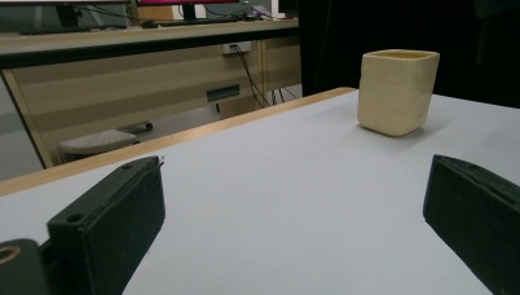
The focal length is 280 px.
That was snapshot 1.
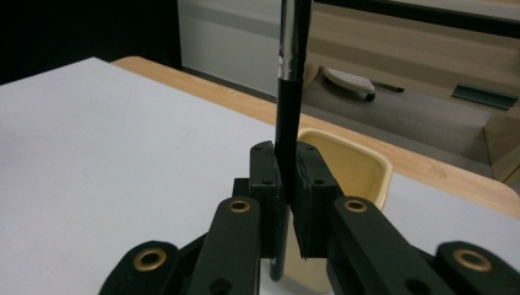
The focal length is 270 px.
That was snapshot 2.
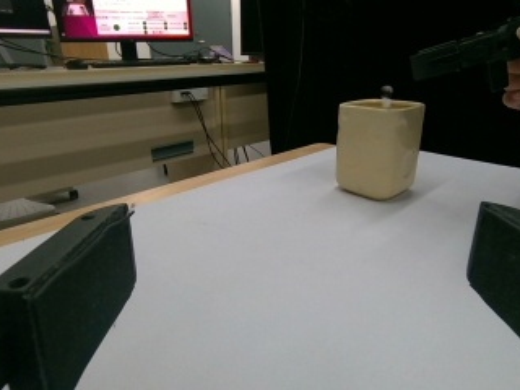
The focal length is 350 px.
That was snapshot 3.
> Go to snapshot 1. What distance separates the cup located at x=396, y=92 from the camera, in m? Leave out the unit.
0.369
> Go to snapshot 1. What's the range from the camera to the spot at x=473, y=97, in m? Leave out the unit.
0.914
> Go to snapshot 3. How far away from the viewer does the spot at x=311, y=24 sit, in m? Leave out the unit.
1.348
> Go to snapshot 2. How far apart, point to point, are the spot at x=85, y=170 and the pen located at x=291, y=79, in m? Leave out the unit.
0.335
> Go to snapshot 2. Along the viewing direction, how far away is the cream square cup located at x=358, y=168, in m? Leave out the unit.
0.228
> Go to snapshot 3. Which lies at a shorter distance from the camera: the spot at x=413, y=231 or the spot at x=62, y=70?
spot at x=413, y=231
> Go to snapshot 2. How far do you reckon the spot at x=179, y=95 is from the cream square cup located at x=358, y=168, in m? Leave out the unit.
0.360
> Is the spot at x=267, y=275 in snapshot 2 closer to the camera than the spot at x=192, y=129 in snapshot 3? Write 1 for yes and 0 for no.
1
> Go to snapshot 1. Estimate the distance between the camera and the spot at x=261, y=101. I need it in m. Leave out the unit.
1.773
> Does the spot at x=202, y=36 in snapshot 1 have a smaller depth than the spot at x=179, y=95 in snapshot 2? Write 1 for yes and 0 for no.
0
